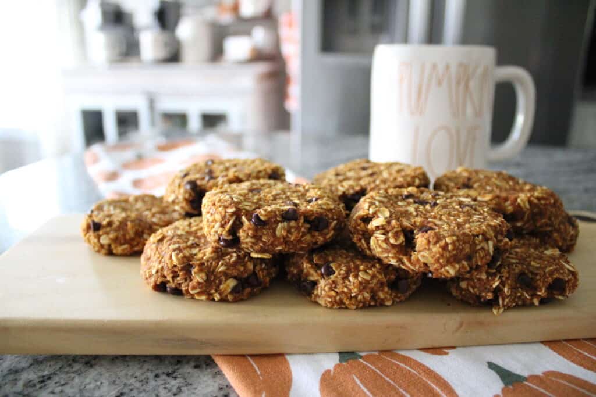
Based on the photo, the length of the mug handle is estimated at 6.4cm.
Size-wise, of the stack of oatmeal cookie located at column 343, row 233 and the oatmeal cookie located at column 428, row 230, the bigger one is the stack of oatmeal cookie.
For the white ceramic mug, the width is 10.8cm.
